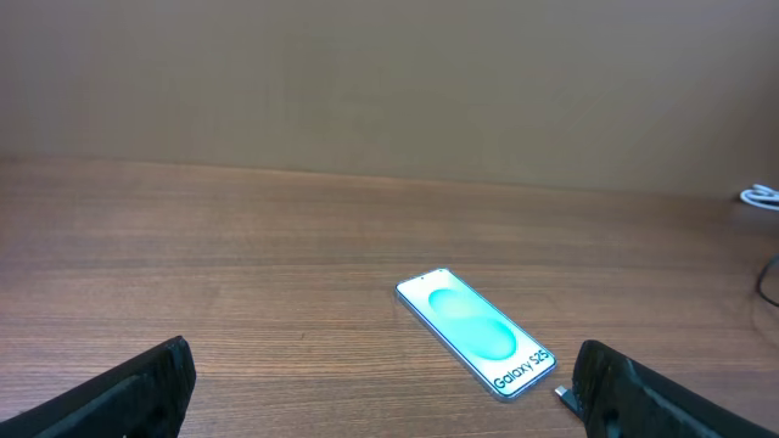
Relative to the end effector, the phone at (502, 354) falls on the right.
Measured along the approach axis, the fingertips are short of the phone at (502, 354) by 174 millimeters.
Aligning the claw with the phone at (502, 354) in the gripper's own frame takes 93 millimeters right and 172 millimeters down.
